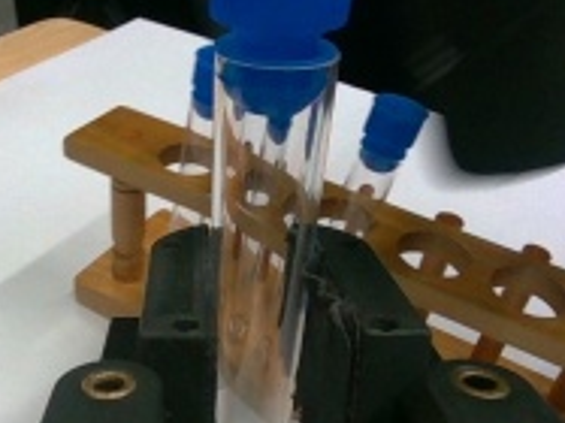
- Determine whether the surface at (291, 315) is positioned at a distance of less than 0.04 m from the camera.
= nope
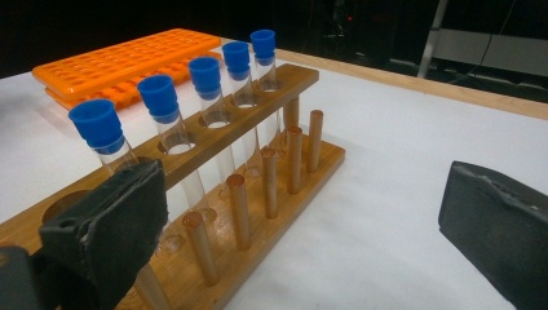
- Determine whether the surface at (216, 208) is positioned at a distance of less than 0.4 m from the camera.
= yep
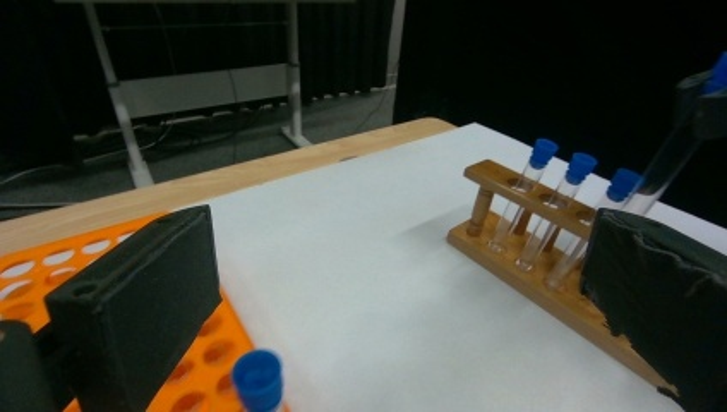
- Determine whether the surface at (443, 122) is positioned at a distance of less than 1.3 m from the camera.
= yep
